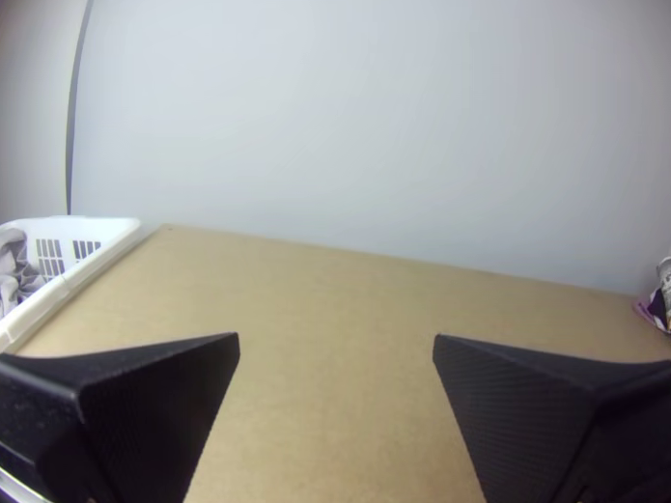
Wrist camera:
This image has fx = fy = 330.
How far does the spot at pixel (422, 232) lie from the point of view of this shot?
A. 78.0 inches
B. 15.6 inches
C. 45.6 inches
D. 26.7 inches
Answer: D.
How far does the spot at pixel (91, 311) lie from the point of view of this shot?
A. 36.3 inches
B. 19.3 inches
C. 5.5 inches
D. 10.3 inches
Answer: D.
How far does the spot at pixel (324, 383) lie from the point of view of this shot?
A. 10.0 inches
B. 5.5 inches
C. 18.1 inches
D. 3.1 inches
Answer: A.
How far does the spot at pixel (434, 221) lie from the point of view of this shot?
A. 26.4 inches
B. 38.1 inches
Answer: A.
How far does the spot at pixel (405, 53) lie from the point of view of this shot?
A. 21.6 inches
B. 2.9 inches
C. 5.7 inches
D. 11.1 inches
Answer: A.
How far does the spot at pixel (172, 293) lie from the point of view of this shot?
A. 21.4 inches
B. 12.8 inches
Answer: B.
